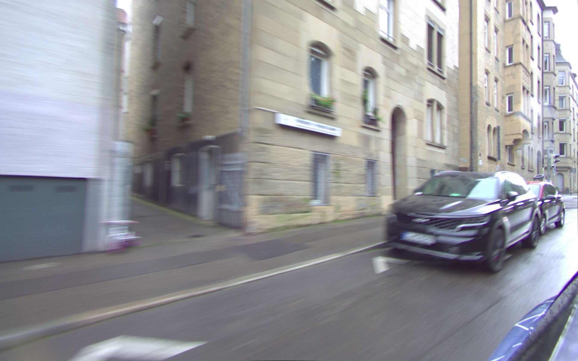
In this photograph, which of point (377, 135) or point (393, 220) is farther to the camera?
point (377, 135)

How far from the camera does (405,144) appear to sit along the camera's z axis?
1224 cm

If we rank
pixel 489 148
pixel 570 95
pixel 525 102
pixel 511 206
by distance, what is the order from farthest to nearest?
pixel 570 95, pixel 525 102, pixel 489 148, pixel 511 206

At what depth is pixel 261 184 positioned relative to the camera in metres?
7.26

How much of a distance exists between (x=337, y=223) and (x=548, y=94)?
3686 cm

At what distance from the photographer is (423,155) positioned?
12882 mm

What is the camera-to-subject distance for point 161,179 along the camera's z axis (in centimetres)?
1238

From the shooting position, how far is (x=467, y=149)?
59.5 ft

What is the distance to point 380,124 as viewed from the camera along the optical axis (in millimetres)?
10886

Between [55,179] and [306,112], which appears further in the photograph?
[306,112]

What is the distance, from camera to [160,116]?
13.0 meters

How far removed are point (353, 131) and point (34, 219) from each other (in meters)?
8.32

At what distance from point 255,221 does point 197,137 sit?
4311 millimetres

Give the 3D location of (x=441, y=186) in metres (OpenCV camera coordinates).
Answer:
(3.77, 0.21, 7.19)

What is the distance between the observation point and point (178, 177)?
11557 millimetres

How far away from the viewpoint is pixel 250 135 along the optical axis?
7477mm

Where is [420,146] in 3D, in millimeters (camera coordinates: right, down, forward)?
(5794, -1278, 12801)

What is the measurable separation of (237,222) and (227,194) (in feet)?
3.24

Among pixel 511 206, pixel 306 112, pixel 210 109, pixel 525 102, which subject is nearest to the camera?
pixel 511 206

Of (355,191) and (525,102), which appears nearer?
(355,191)

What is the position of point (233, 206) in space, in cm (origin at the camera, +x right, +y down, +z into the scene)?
(-136, 74, 782)

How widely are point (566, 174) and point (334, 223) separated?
50427mm

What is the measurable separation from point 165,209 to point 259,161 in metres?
5.52
